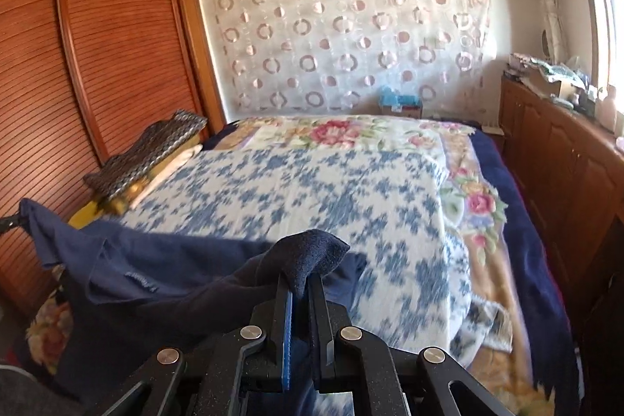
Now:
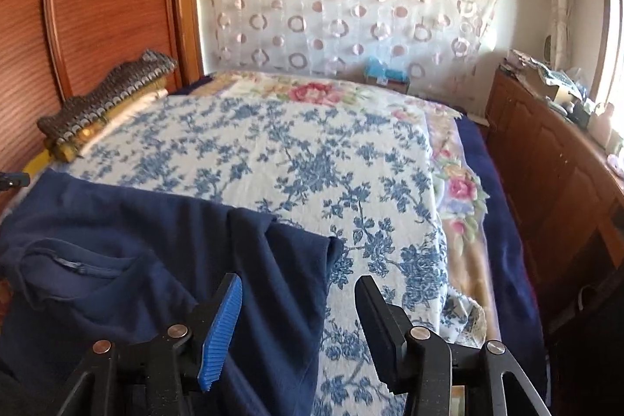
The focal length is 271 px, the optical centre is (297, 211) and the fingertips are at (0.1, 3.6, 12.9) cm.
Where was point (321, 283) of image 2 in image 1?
[351, 294]
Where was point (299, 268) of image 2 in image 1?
[332, 282]
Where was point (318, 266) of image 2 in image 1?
[348, 282]
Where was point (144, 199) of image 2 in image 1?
[204, 242]
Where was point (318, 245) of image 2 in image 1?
[347, 266]
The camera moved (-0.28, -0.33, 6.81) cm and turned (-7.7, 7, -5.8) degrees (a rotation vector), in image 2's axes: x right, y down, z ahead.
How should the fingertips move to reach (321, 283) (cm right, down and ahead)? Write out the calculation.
In image 1: (351, 294)
Lens distortion: too large to triangulate
Depth by eye ≈ 19.0 cm
Right of the camera ≈ 1.7 cm
Down from the camera ≈ 5.2 cm
From the fingertips = (right, down, depth) - fingertips = (1.7, 5.2, 19.0) - (0.1, 3.6, 12.9) = (1.6, 1.6, 6.1) cm
Between the fingers? no
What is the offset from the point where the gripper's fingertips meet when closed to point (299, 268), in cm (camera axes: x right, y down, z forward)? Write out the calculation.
In image 1: (332, 282)
Lens distortion: too large to triangulate
Depth by eye ≈ 19.9 cm
Right of the camera = (x - centre x) * depth / focal length = (299 - 297) * 19.9 / 271 = 0.1 cm
Down from the camera = (y - centre y) * depth / focal length = (268 - 211) * 19.9 / 271 = 4.2 cm
From the fingertips = (right, down, depth) - fingertips = (0.1, 4.2, 19.9) - (0.1, 3.6, 12.9) = (0.0, 0.6, 7.0) cm
Between the fingers? no
